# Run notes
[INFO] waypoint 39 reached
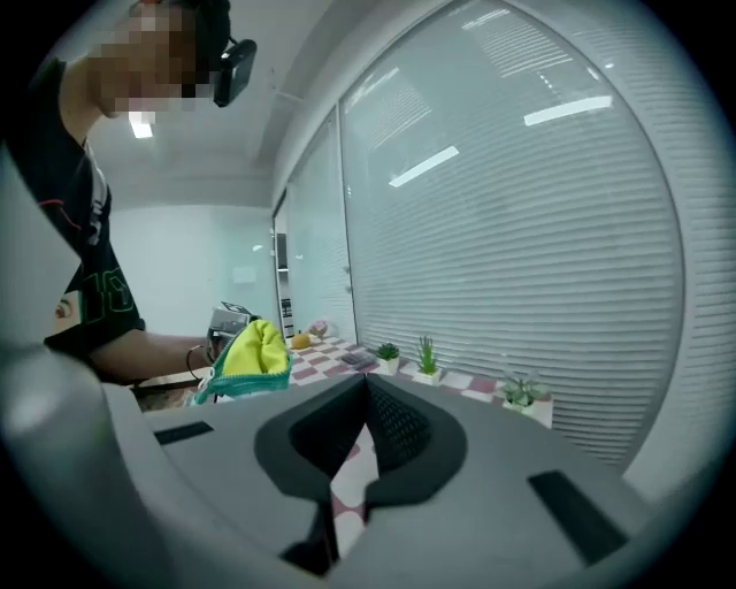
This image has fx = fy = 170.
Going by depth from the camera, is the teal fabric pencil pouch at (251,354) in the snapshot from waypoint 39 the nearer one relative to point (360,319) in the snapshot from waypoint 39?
yes

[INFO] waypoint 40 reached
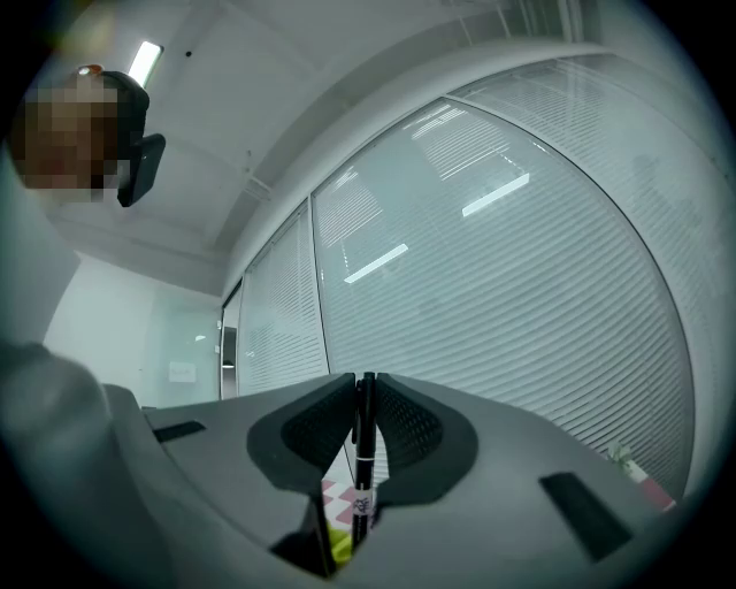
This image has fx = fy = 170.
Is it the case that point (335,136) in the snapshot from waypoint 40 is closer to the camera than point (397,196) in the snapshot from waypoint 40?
no

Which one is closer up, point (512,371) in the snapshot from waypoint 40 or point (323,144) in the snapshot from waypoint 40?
Point (512,371) in the snapshot from waypoint 40, I think.

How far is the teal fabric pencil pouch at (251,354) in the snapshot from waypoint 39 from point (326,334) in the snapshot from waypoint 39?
Around 0.897m.

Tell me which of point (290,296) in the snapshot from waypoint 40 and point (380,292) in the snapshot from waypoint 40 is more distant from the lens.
Point (290,296) in the snapshot from waypoint 40, by depth.

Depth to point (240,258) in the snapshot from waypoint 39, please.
2.030m or so.

